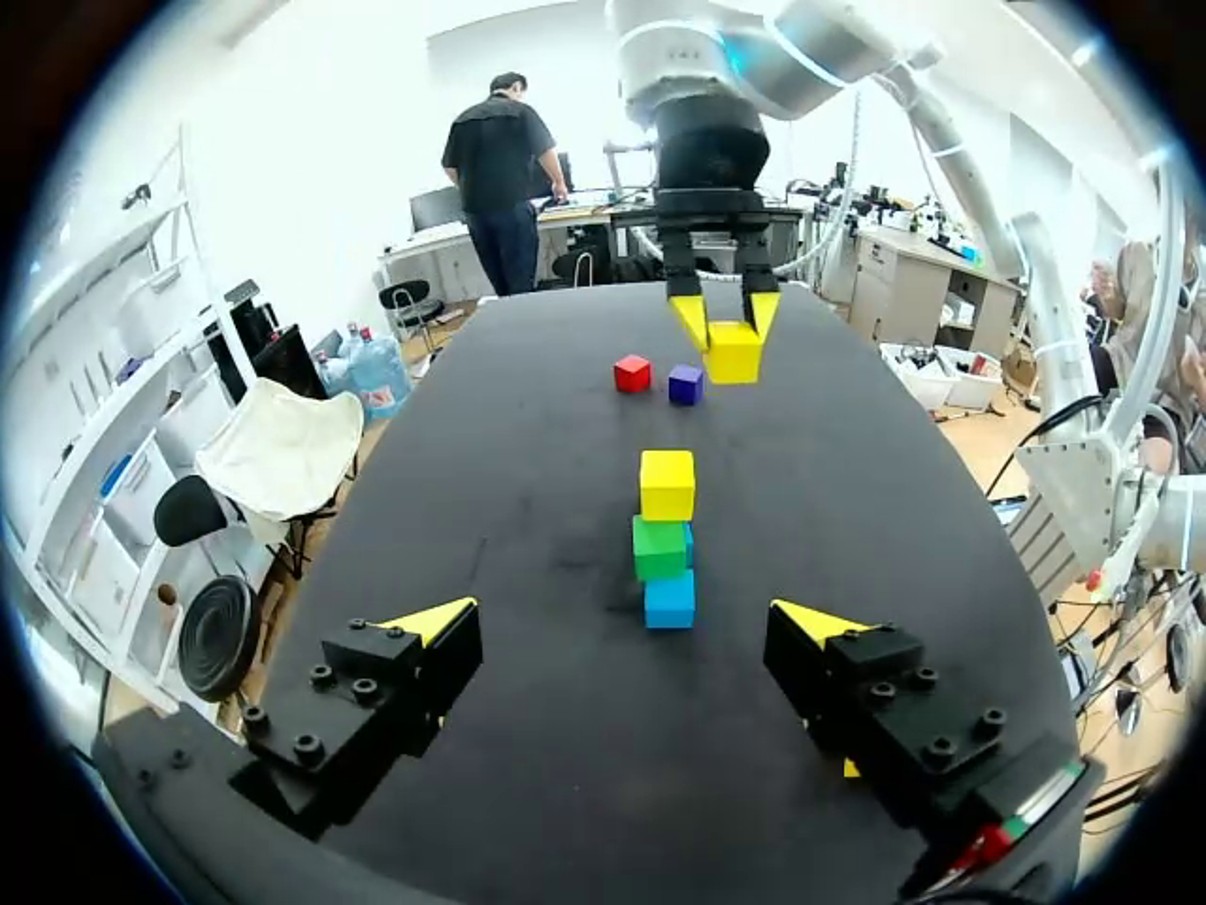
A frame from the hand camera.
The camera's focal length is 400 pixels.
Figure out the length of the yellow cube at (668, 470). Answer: It measures roughly 42 millimetres.
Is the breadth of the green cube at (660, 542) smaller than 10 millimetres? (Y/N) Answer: N.
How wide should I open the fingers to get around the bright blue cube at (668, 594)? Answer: Best guess: 30 millimetres.
